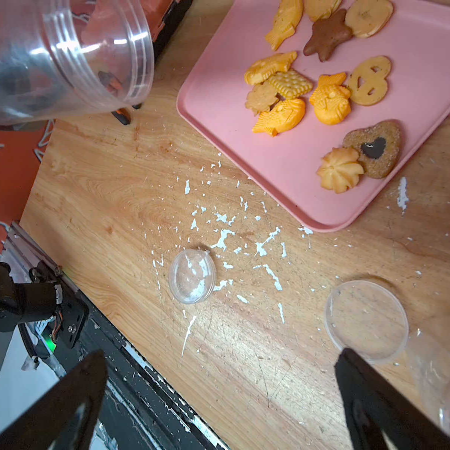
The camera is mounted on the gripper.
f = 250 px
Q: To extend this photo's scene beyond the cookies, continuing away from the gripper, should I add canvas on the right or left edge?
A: right
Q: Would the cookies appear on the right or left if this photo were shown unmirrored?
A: right
